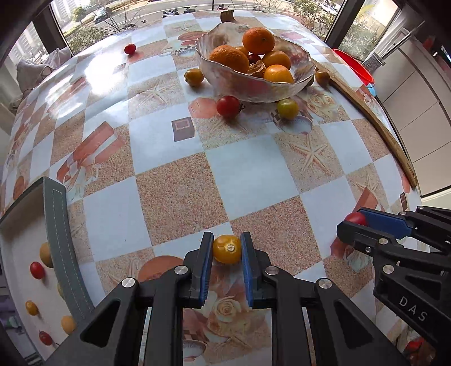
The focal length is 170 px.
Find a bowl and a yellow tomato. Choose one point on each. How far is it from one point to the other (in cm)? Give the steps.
Bowl: pixel (253, 84), depth ≈ 12.0 cm
Yellow tomato: pixel (227, 249), depth ≈ 10.8 cm
Offset across the image ≈ 12.6 cm
Depth offset = 12.0 - 10.8 = 1.2 cm
Total distance = sqrt(offset across the image^2 + depth offset^2) = sqrt(12.6^2 + 1.2^2) = 12.7 cm
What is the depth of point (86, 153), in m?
0.138
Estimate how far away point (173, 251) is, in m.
0.125
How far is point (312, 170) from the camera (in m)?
0.150
